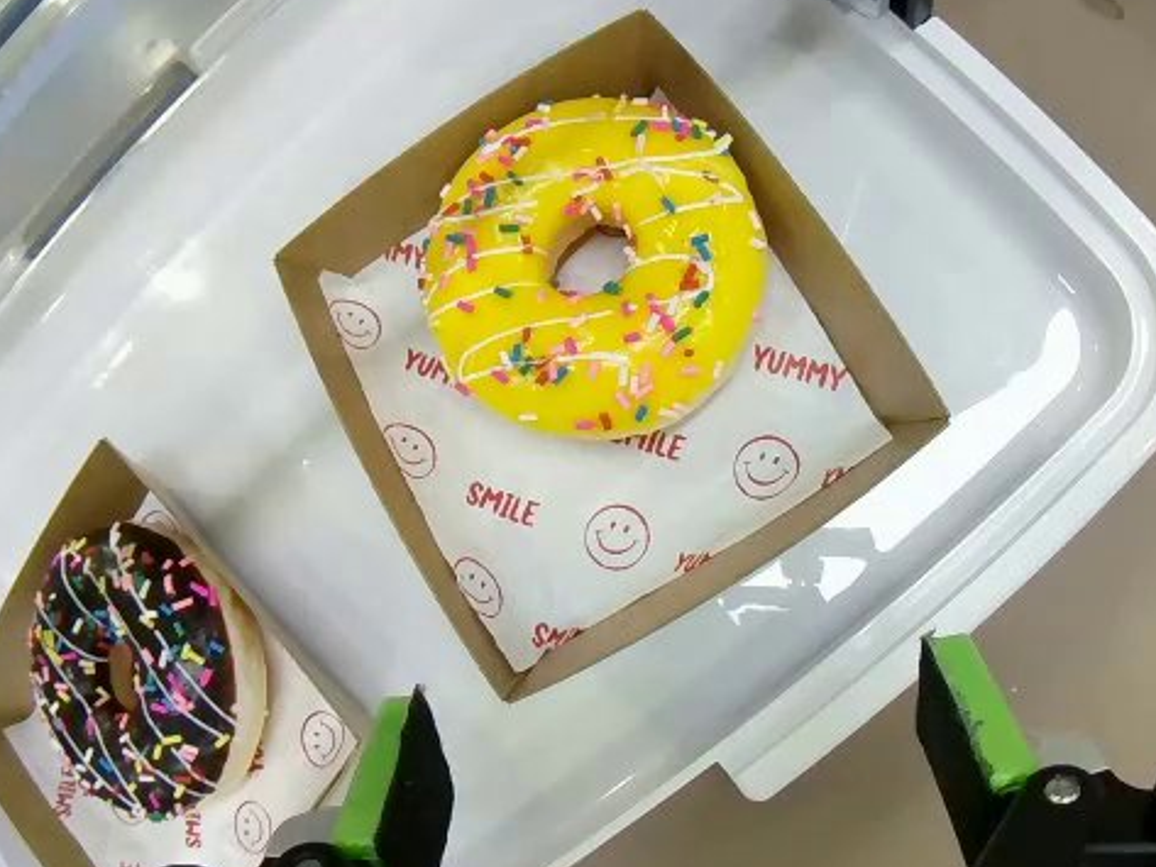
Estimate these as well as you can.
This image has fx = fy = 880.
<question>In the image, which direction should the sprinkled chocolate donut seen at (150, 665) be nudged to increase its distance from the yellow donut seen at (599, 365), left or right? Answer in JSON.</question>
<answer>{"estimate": "left"}</answer>
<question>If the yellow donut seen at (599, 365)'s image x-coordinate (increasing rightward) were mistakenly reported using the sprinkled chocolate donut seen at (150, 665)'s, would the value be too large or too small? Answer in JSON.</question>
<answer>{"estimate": "too small"}</answer>
